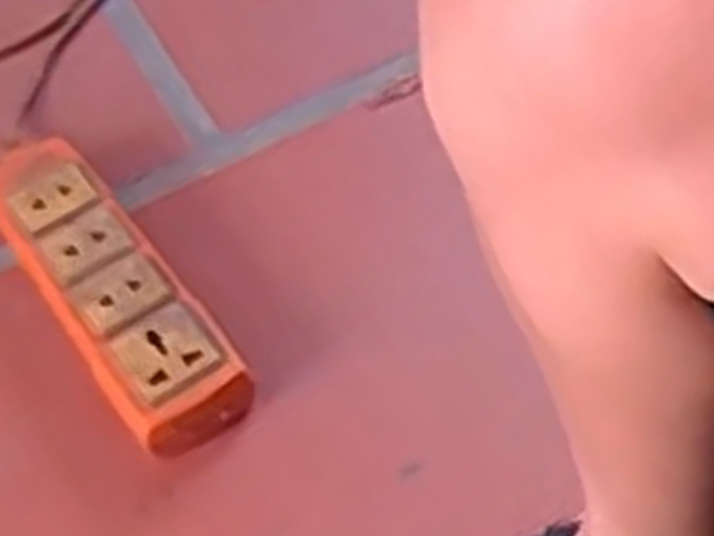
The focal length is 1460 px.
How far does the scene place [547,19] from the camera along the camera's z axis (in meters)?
0.279

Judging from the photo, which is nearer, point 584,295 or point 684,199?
point 684,199

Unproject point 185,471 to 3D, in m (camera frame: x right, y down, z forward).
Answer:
(-0.085, 0.100, 0.724)

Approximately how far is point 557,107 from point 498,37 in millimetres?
19

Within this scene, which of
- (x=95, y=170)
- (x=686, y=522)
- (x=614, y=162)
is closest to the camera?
(x=614, y=162)

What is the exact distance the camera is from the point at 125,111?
850 millimetres

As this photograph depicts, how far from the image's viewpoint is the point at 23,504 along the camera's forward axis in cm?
71.8

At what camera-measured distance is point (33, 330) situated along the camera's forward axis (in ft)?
2.535

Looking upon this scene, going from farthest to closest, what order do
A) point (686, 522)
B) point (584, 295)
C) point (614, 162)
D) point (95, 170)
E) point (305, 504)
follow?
point (95, 170) > point (305, 504) > point (686, 522) > point (584, 295) > point (614, 162)

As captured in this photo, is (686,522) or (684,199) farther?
(686,522)

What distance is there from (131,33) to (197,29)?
1.59 inches

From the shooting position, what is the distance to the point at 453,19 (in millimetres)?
310

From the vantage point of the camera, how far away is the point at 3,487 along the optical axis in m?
0.722

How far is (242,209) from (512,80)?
0.529 meters

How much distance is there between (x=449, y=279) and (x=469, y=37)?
1.558ft

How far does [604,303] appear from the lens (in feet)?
1.107

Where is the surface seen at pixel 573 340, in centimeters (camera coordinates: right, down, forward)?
(5.3, 1.8, 36.2)

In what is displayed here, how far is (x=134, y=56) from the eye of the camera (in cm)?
87.6

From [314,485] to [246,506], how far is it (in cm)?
3.4

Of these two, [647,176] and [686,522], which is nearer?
[647,176]

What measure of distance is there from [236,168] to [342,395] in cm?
16.3

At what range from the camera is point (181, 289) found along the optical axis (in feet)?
2.402

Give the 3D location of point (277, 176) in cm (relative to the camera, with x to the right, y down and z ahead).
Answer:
(-4.5, -5.1, 82.5)
